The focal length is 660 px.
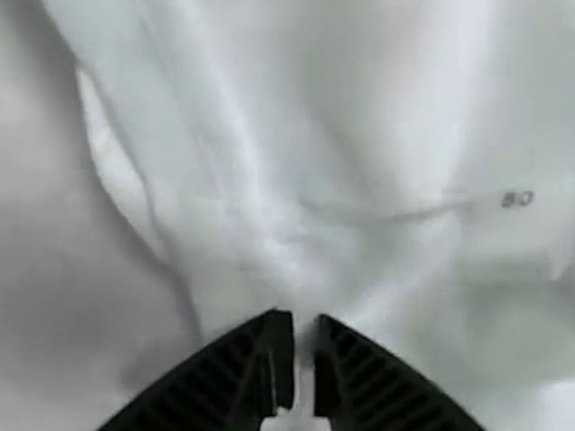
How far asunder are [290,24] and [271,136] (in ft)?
0.063

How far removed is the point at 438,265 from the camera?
0.423ft

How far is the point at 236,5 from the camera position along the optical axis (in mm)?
108

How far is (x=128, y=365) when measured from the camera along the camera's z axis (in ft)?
0.448

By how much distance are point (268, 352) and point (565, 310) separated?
0.203 feet

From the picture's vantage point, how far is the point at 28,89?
0.112m

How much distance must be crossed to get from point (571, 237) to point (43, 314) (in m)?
0.104

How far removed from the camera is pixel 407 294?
0.431 ft

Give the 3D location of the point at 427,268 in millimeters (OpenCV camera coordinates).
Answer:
(27, 10, 129)

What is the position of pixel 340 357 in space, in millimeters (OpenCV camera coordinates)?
(9, 25, 117)

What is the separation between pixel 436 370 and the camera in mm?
138

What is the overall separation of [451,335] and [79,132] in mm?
82

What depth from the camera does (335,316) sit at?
0.132 metres

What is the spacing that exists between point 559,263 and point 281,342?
5.7 cm

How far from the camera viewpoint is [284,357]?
12.8 centimetres

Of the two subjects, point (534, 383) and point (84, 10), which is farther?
point (534, 383)

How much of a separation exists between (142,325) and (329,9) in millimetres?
70

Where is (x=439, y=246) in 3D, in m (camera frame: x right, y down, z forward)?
(0.029, 0.006, 0.127)

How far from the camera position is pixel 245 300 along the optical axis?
0.422 feet
